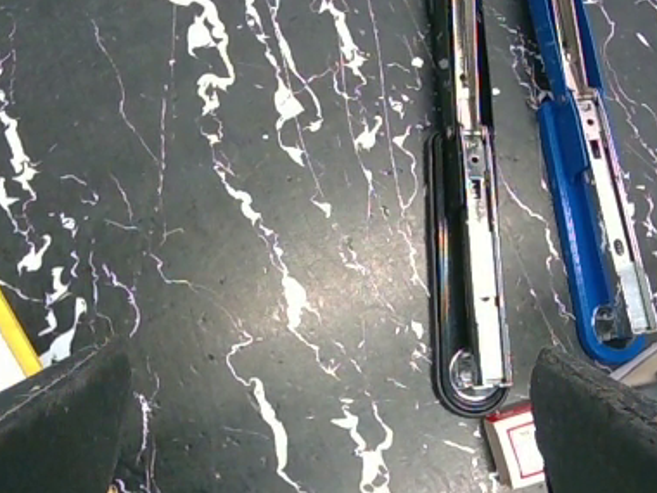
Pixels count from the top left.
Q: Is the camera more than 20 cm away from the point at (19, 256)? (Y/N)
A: Y
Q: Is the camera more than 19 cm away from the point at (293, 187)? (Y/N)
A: Y
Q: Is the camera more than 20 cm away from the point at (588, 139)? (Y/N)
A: Y
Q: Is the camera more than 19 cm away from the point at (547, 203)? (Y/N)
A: Y
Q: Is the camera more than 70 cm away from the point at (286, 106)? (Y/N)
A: N
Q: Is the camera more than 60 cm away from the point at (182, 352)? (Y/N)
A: N
